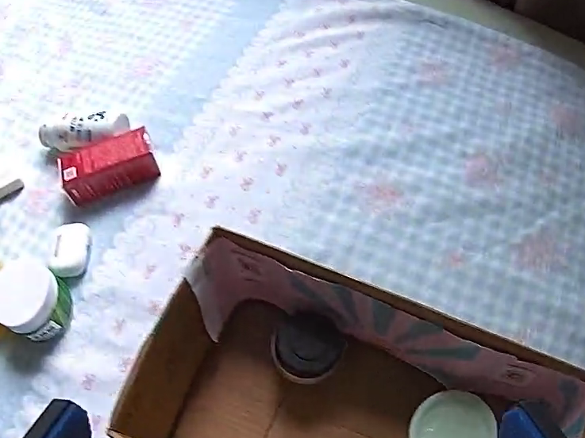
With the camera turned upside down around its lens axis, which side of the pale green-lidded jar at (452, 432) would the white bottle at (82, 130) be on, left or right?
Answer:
right
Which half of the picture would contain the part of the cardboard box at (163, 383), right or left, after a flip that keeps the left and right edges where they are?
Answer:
left
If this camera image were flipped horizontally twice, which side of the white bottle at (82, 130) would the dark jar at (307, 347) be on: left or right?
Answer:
right
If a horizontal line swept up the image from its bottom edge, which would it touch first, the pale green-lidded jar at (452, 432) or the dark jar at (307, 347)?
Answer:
the pale green-lidded jar
